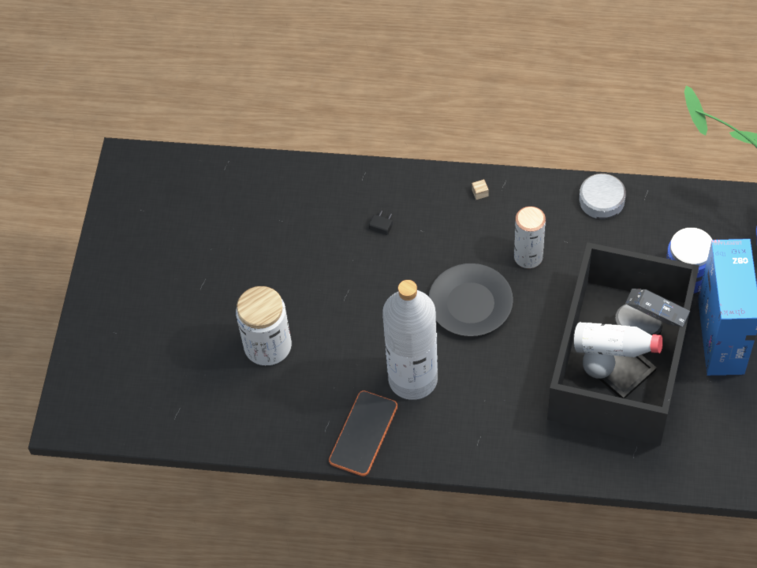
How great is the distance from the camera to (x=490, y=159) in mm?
4019

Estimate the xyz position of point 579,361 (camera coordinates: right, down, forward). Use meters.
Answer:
(0.357, 0.138, 3.014)

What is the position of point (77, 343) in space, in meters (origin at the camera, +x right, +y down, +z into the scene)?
(-0.548, 0.108, 3.085)

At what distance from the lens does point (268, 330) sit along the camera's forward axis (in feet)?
9.627

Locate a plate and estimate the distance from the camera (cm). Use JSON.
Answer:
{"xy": [471, 299], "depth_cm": 309.0}

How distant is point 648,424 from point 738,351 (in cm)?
20.7

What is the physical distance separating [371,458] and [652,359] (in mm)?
532

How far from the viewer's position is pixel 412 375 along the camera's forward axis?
2.917m

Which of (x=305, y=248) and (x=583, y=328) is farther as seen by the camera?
(x=305, y=248)

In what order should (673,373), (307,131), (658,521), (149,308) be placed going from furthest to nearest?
(307,131)
(658,521)
(149,308)
(673,373)

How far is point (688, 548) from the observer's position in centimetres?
349.3

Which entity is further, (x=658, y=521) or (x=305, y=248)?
(x=658, y=521)

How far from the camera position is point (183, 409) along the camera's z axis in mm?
3005

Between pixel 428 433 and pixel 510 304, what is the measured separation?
11.42 inches

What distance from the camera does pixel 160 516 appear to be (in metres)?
3.584

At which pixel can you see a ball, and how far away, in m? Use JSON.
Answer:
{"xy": [598, 364], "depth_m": 2.939}

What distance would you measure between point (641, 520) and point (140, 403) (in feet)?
3.719

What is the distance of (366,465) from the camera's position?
292.4cm

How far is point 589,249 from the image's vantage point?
2997 millimetres
